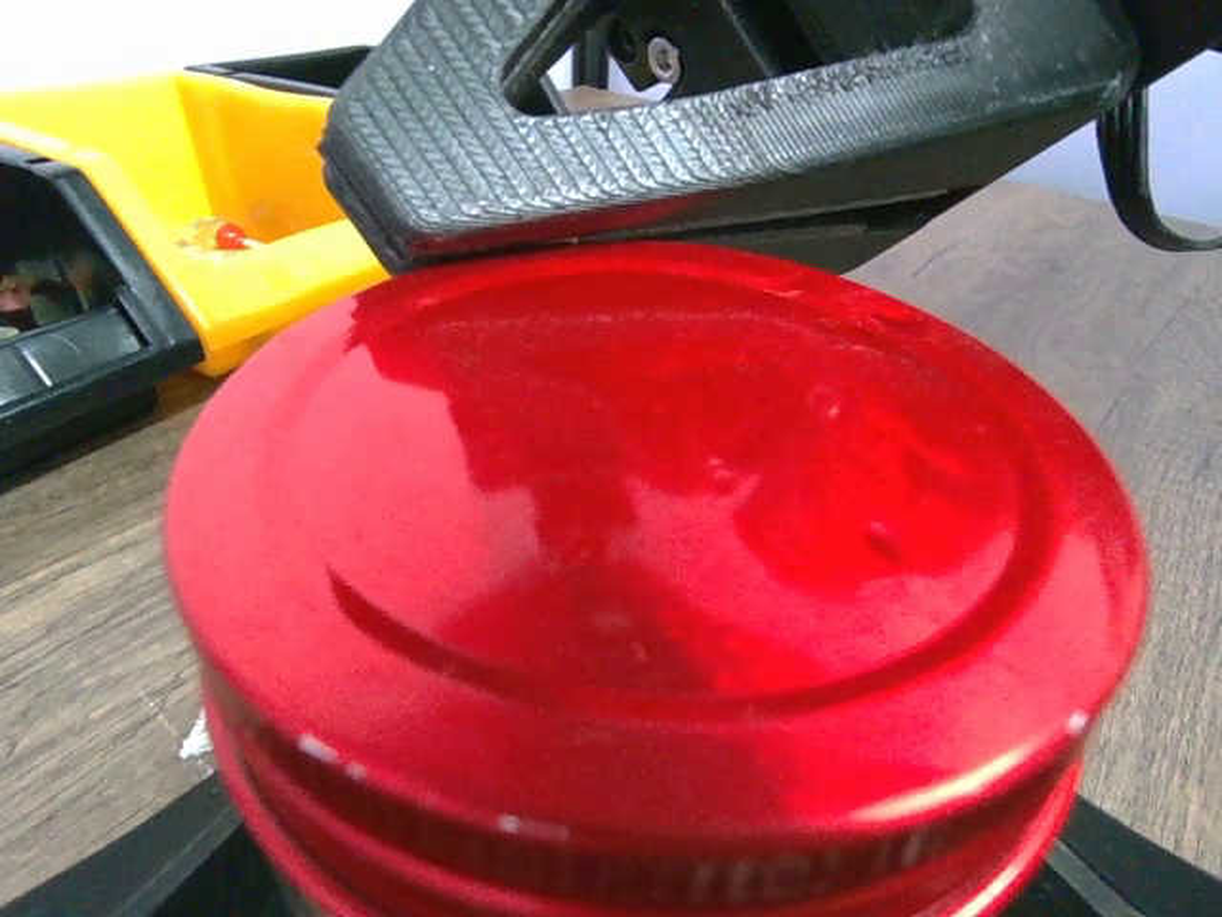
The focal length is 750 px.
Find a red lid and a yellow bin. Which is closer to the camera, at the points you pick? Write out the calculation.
Red lid: at (634, 558), depth: about 5.0 cm
Yellow bin: at (180, 151), depth: about 39.2 cm
Compare the depths: 5.0 < 39.2
Closer: red lid
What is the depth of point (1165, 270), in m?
0.375
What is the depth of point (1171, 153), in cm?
52.3
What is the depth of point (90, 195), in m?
0.244
